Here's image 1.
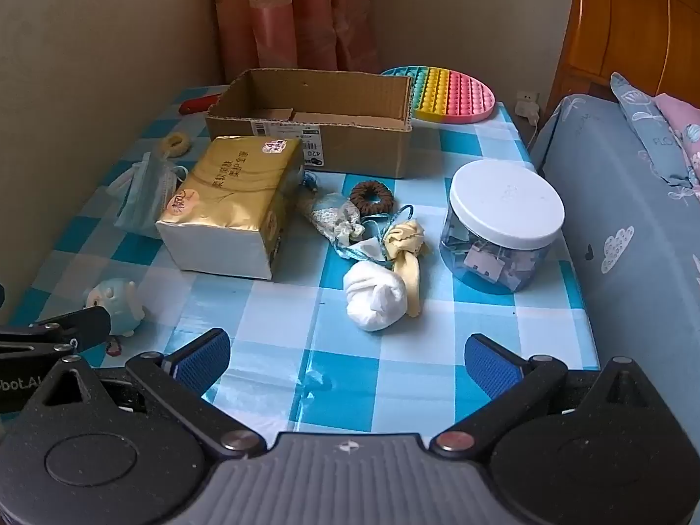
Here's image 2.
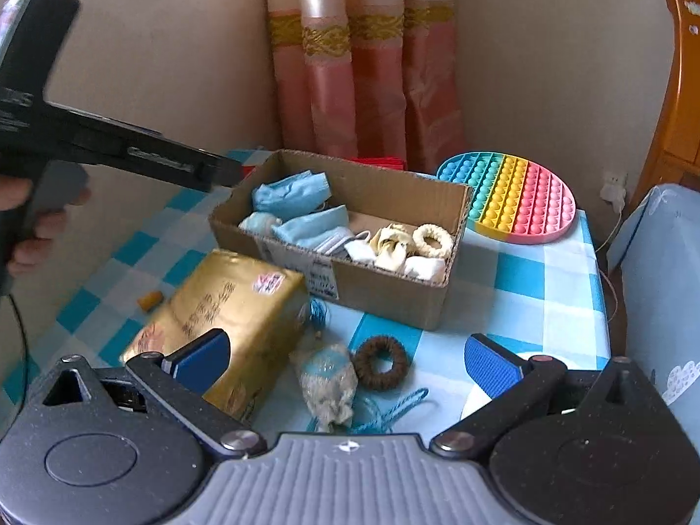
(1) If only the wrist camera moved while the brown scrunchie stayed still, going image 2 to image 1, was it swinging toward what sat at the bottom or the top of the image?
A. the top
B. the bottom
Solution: B
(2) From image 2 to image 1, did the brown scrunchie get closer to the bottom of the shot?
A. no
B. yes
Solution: A
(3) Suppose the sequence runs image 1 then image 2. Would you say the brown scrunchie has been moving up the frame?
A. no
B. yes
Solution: A
